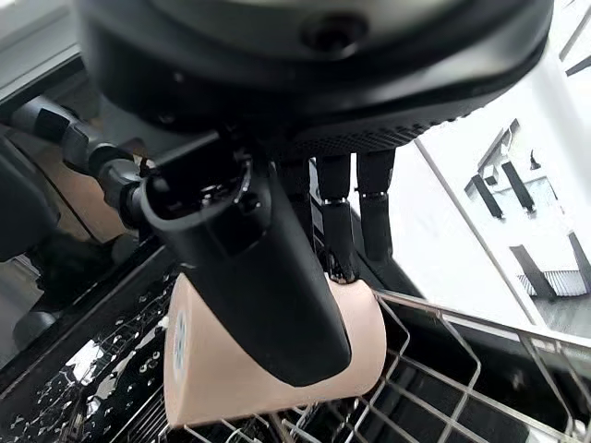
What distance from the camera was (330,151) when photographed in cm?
8.1

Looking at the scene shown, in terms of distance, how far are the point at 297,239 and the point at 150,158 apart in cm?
3.8

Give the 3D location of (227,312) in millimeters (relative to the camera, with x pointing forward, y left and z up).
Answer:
(71, 17, -21)

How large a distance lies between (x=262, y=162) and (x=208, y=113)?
15mm

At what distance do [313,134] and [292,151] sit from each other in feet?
0.037

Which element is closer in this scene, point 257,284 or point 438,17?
point 438,17

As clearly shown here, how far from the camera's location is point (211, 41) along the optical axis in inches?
1.68

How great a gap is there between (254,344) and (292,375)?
21mm

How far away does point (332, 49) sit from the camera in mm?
45

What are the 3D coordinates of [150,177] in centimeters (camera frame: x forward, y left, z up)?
(6.0, 3.1, 1.2)

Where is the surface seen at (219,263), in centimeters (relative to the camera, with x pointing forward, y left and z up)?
(6.2, 1.7, -0.7)

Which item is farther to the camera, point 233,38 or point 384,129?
point 384,129

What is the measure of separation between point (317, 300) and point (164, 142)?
0.054m

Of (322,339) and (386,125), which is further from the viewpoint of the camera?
(322,339)

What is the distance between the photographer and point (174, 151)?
56 millimetres

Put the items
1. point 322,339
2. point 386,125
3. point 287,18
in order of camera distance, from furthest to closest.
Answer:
point 322,339, point 386,125, point 287,18

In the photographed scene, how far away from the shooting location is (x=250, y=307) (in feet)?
0.230

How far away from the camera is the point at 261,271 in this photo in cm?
6.5

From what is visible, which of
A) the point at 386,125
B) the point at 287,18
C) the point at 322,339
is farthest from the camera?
the point at 322,339

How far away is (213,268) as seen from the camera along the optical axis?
0.063 metres

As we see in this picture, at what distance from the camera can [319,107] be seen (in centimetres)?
5.2

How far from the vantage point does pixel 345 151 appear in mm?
83
